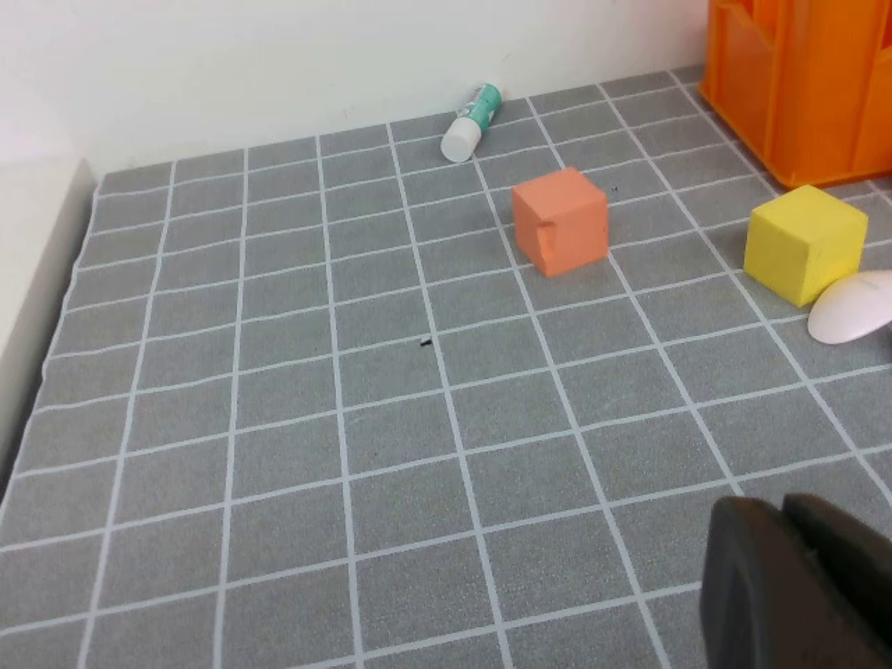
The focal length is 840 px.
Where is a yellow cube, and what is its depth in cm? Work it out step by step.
Location: (806, 236)
Endpoints: (751, 219), (854, 271)
Span in the image = sqrt((854 - 751)^2 + (271 - 219)^2) = 115 px
True span ≈ 5.1 cm
Distance = focal length * true span / span in the image = 840 * 5.1 / 115 = 37.3 cm
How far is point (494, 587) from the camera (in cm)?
29.5
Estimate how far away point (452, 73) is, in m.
0.572
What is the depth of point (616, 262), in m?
0.428
